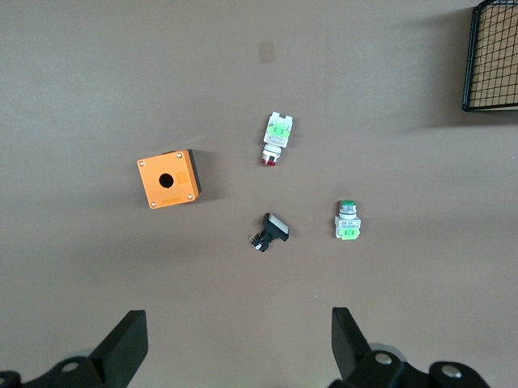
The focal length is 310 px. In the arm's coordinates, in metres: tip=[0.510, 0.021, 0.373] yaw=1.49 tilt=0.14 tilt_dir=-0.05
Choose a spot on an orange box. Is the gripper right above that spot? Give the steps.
Orange box: at (167, 174)
Going straight down, the gripper lands at: (254, 184)
Error right in the picture ≈ -0.130 m
Error up in the picture ≈ 0.029 m
Picture right, in the arm's axes = (cos(yaw), sin(yaw)) = (cos(1.49), sin(1.49)) = (0.081, 0.997)
Picture up, in the arm's axes = (-sin(yaw), cos(yaw)) = (-0.997, 0.081)
Move = error right × picture right + error up × picture up = -0.130 × (0.081, 0.997) + 0.029 × (-0.997, 0.081) = (-0.039, -0.127) m
New position = tip + move = (0.510, 0.021) + (-0.039, -0.127) = (0.471, -0.106) m
Distance to move = √((-0.039)² + (-0.127)²) = 0.133 m
Lined up (within 0.02 m)? 0.133 ≥ 0.02, so no
